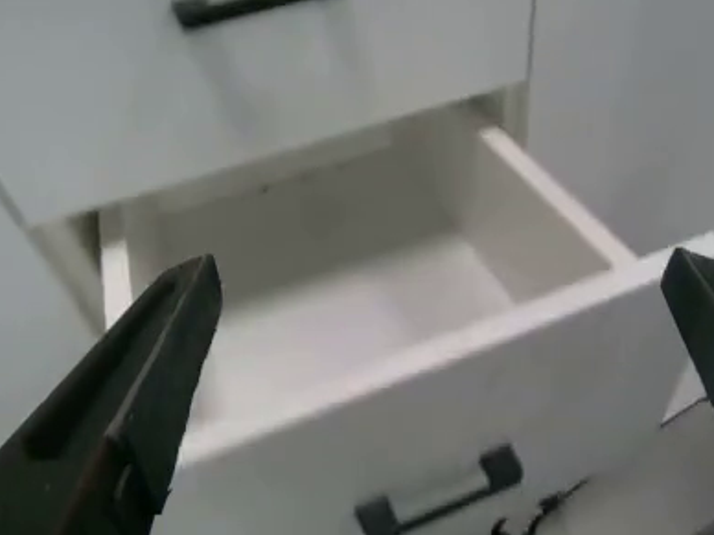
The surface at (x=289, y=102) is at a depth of 37.3 cm.
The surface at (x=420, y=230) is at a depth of 55.4 cm.
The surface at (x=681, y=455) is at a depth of 70.2 cm.
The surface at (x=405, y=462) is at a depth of 31.6 cm.
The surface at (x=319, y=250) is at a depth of 54.8 cm.
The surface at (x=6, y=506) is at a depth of 7.2 cm.
